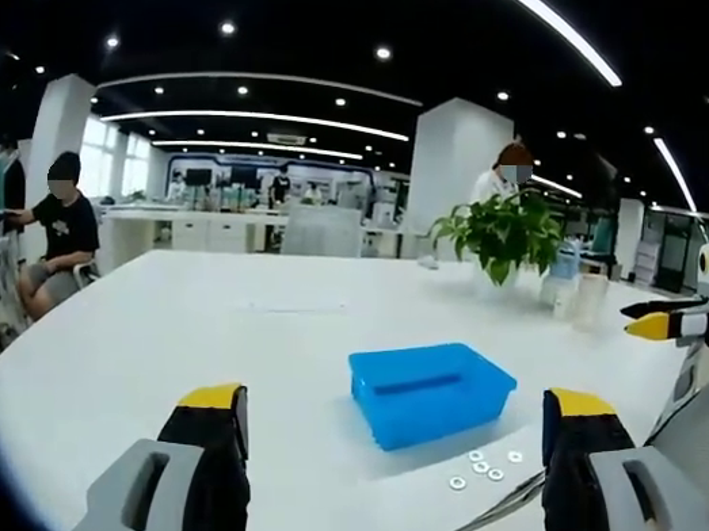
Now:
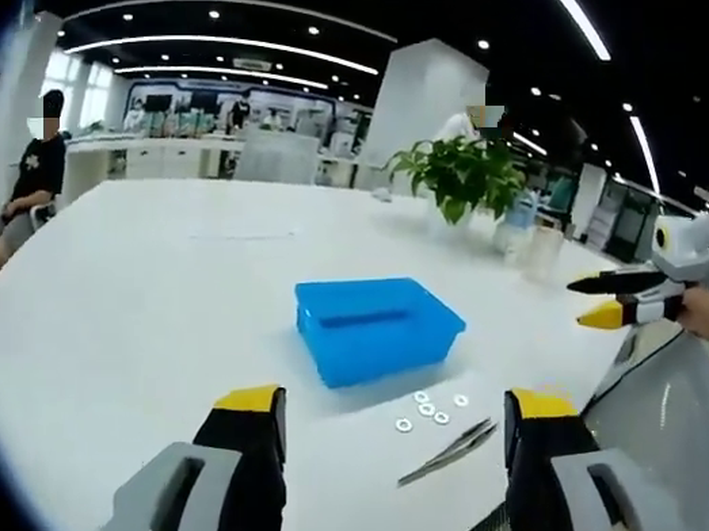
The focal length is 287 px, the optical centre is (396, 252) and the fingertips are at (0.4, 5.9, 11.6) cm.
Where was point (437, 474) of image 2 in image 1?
[489, 528]
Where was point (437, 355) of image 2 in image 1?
[490, 414]
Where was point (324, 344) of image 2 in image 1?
[379, 410]
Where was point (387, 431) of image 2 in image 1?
[441, 489]
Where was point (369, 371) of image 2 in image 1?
[423, 434]
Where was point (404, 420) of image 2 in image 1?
[458, 478]
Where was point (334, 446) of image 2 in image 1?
[388, 503]
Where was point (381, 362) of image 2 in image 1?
[435, 424]
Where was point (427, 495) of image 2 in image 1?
out of view
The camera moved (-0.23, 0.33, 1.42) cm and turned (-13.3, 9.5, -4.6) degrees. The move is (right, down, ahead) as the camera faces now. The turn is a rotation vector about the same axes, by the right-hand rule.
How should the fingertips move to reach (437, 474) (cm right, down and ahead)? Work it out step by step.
Match in image 1: (489, 528)
Lens distortion: too large to triangulate
Depth: about 18.0 cm
Right of the camera: about 3.3 cm
Down from the camera: about 18.1 cm
From the fingertips = (right, down, depth) - fingertips = (3.3, 18.1, 18.0) - (0.4, 5.9, 11.6) = (2.9, 12.2, 6.4) cm
Would closing now pinch that exact spot? no
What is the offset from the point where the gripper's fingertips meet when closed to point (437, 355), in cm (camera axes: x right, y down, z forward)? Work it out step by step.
Match in image 1: (490, 414)
Lens distortion: too large to triangulate
Depth: about 31.3 cm
Right of the camera: about 4.7 cm
Down from the camera: about 11.9 cm
From the fingertips = (right, down, depth) - fingertips = (4.7, 11.9, 31.3) - (0.4, 5.9, 11.6) = (4.3, 6.0, 19.7) cm
Would closing now pinch that exact spot? no
